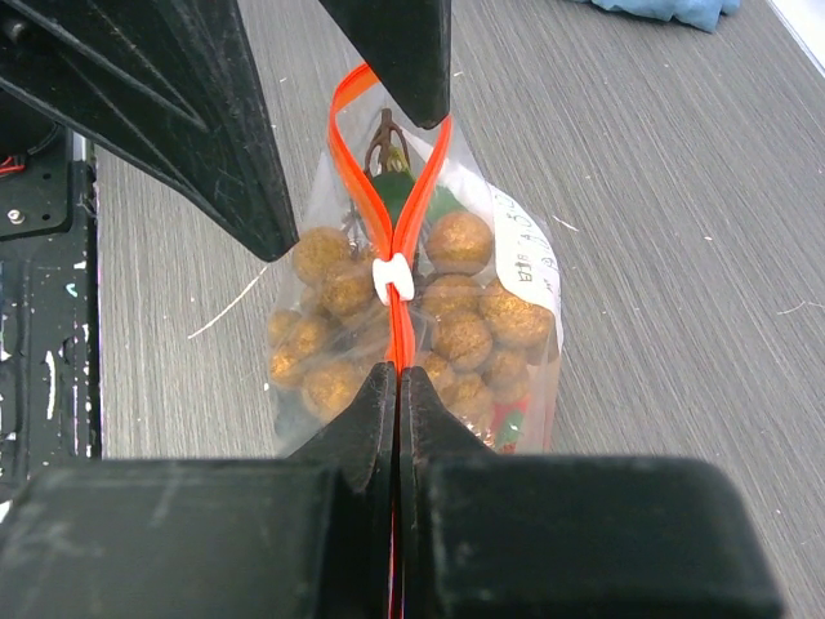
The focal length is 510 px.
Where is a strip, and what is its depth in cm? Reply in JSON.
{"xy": [404, 321], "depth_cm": 15.2}
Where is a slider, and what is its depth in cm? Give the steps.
Pixel: (391, 277)
Edge pixels: (374, 282), (411, 275)
Span in pixels = sqrt((411 - 374)^2 + (282 - 275)^2) = 38 px
True span ≈ 1.2 cm
Depth = focal length * true span / span in pixels = 510 * 1.2 / 38 = 16.1 cm
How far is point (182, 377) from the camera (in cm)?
35.9
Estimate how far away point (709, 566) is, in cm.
3.0
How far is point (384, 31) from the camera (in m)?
0.172
